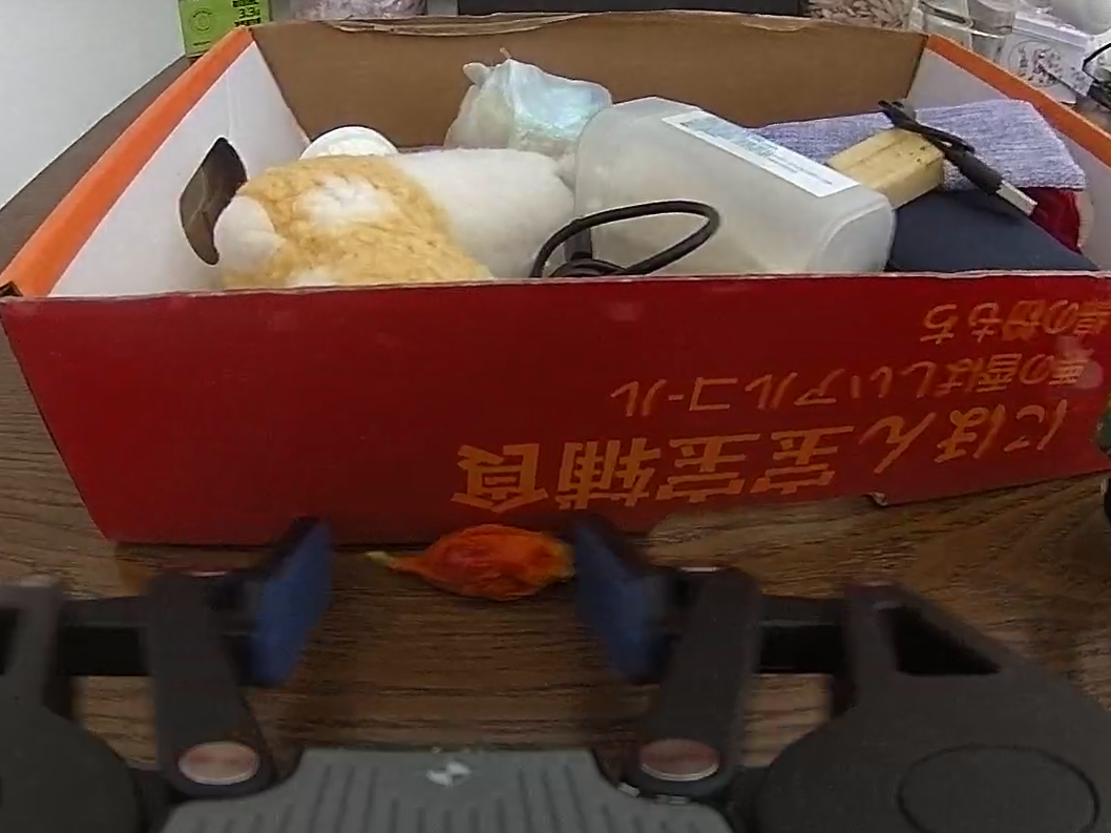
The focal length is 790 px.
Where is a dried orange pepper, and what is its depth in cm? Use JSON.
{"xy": [482, 560], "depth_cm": 16.3}
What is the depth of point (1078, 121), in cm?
22.3
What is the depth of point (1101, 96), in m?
0.51
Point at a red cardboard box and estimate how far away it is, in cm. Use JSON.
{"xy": [564, 416], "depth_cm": 15.0}
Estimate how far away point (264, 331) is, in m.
0.14
